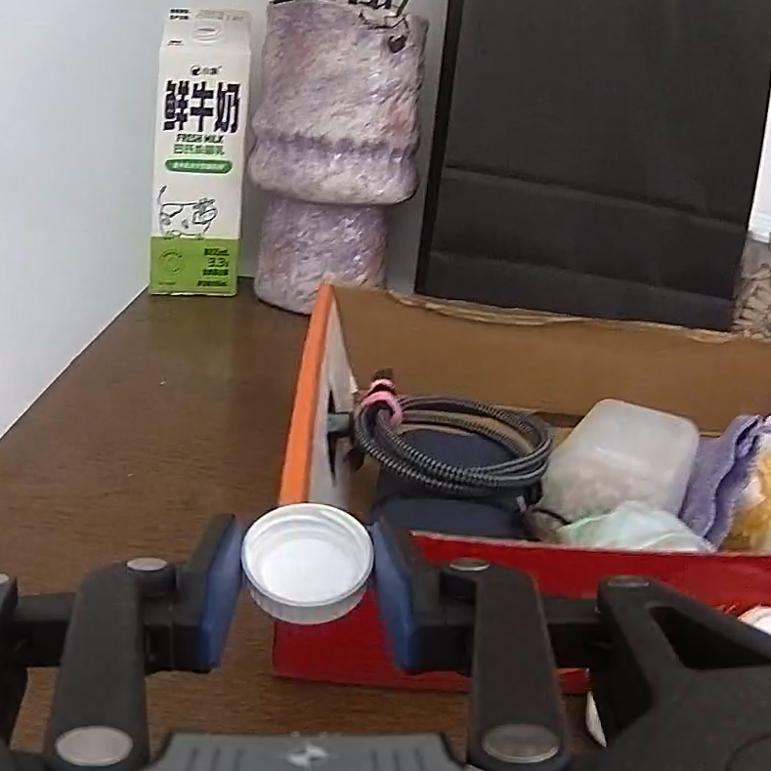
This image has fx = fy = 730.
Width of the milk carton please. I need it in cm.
7.0 centimetres
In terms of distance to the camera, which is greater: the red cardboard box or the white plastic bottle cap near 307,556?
the red cardboard box
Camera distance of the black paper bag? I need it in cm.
48.6 centimetres
